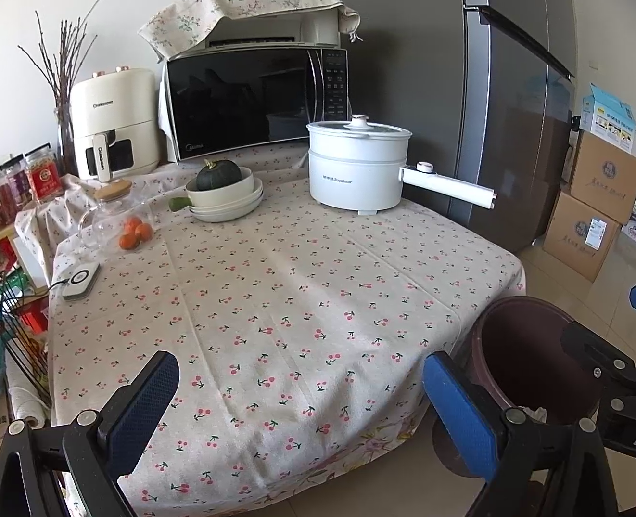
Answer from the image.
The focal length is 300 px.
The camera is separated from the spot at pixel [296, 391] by 11in.
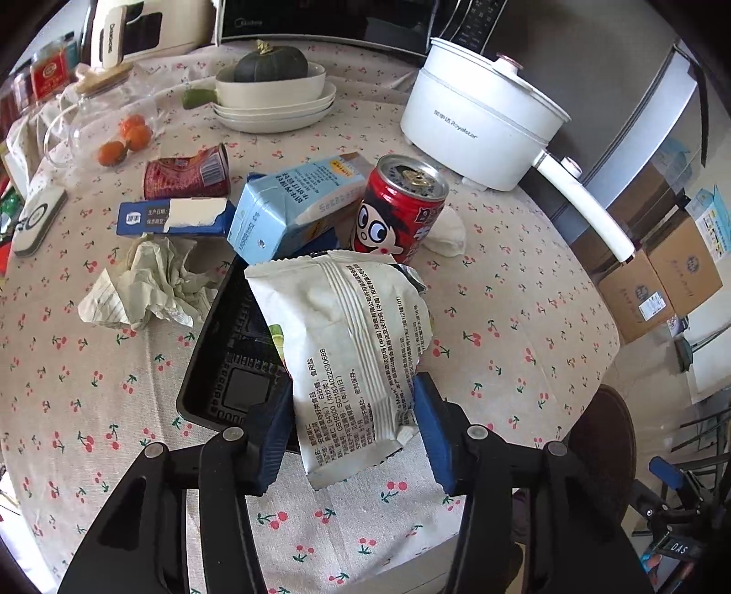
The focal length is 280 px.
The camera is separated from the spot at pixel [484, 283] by 10in.
